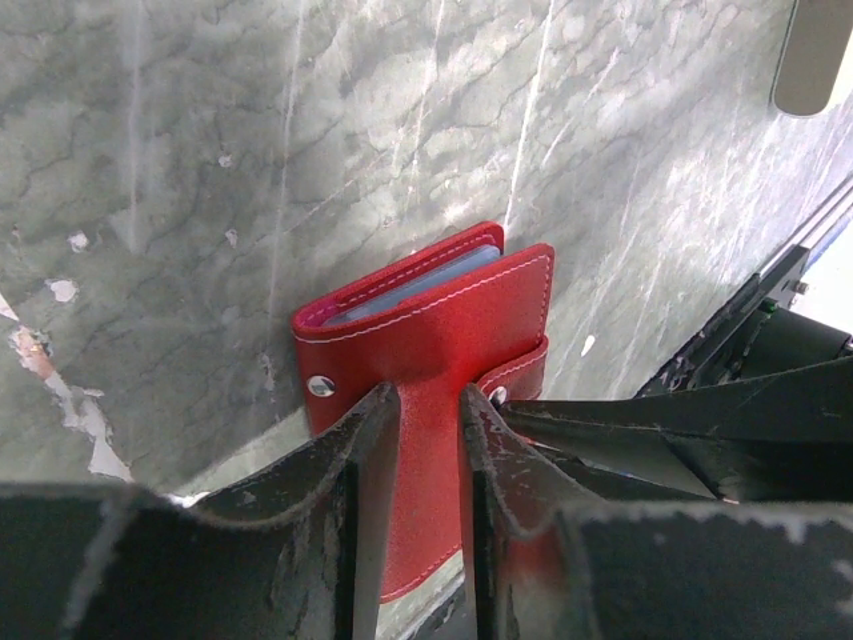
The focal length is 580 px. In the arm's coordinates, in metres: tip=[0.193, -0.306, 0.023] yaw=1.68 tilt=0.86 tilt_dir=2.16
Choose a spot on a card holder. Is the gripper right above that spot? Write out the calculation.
Card holder: at (460, 336)
Where the gripper would land: (413, 383)
Offset right in the image ~ 0.016 m
Offset up in the image ~ 0.008 m
Image right, in the arm's axes = (cos(yaw), sin(yaw)) = (cos(1.68), sin(1.68)) = (-0.109, 0.994)
Image up, in the arm's axes = (-sin(yaw), cos(yaw)) = (-0.994, -0.109)
Move = offset right * image right + offset up * image up = 0.016 * (-0.109, 0.994) + 0.008 * (-0.994, -0.109) = (-0.010, 0.015) m
Target = tip + move = (0.193, -0.306) + (-0.010, 0.015) = (0.183, -0.291) m
Length of the move = sqrt((-0.010)**2 + 0.015**2) = 0.018 m
Lined up (within 0.02 m)? 0.018 < 0.02, so yes
